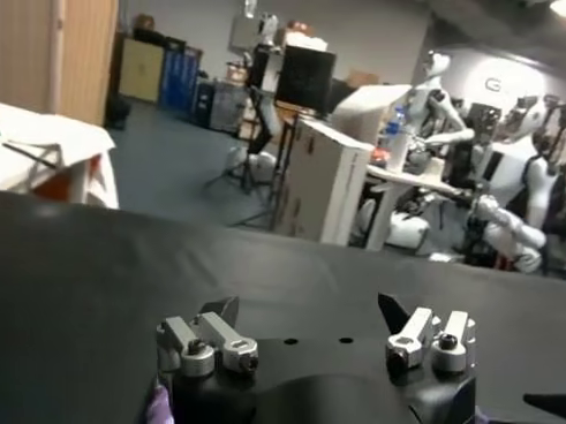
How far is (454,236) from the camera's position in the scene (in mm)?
3677

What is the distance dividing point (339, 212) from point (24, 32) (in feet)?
5.334

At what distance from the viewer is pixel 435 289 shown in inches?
22.93

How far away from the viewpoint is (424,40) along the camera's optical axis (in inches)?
236.23

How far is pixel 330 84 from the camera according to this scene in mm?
2064

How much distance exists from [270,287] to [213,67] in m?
6.729

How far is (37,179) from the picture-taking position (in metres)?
0.739

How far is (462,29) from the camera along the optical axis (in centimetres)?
574.4

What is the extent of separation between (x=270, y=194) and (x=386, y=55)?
3991 millimetres

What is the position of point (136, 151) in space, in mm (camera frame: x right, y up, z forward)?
(-1459, 605, 3829)

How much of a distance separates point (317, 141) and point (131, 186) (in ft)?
6.134

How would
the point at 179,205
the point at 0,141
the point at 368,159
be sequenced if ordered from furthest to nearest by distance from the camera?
the point at 179,205
the point at 368,159
the point at 0,141

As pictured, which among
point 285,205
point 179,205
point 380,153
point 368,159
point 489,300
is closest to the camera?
point 489,300

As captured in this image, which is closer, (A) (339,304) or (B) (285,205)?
(A) (339,304)

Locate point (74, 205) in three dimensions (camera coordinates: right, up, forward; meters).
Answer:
(-0.304, 0.009, 0.560)

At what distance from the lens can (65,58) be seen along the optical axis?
6.055 ft

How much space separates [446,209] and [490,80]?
2.685 metres

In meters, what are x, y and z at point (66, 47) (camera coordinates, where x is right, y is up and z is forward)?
(-1.032, 0.783, 1.828)

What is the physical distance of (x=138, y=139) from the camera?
4.243m

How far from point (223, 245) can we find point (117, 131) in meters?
4.347

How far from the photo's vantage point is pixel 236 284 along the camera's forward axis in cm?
46.6

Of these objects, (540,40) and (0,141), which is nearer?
(0,141)

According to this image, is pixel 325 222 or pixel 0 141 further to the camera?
pixel 325 222
